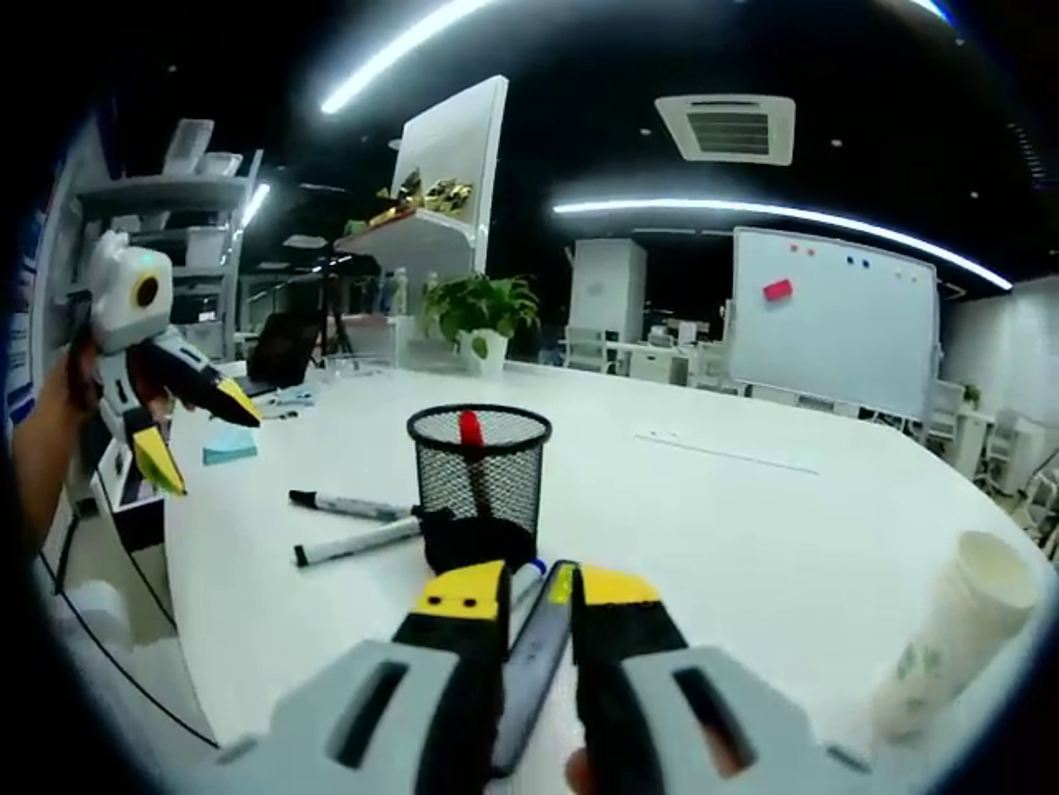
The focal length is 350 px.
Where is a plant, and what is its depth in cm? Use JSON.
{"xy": [475, 302], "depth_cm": 94.5}
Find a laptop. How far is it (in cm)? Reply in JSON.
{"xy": [277, 363], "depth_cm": 74.3}
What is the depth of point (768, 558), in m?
0.212
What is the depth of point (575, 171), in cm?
321.6
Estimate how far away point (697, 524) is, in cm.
27.4
